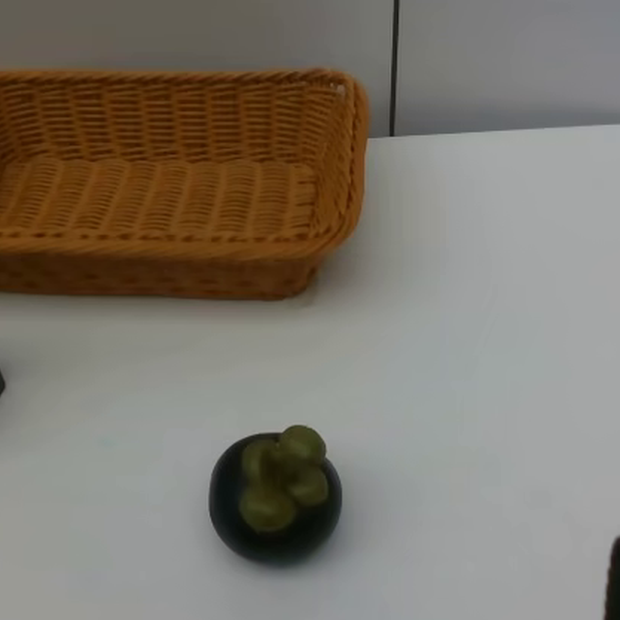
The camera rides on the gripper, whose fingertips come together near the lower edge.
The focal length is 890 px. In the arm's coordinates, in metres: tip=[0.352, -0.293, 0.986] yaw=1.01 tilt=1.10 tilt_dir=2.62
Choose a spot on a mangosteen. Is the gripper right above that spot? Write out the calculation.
Mangosteen: pixel (274, 498)
Where the gripper would land: below the picture
Error right in the picture: about -0.012 m
Error up in the picture: about 0.162 m
Picture right, in the arm's axes = (cos(yaw), sin(yaw)) = (cos(1.01), sin(1.01)) = (0.532, 0.847)
Picture up, in the arm's axes = (-sin(yaw), cos(yaw)) = (-0.847, 0.532)
Move = error right * picture right + error up * picture up = -0.012 * (0.532, 0.847) + 0.162 * (-0.847, 0.532) = (-0.144, 0.076) m
New position = tip + move = (0.352, -0.293) + (-0.144, 0.076) = (0.208, -0.217) m
Distance to move = sqrt((-0.144)^2 + 0.076^2) = 0.163 m
Lined up (within 0.02 m)? 0.163 >= 0.02, so no
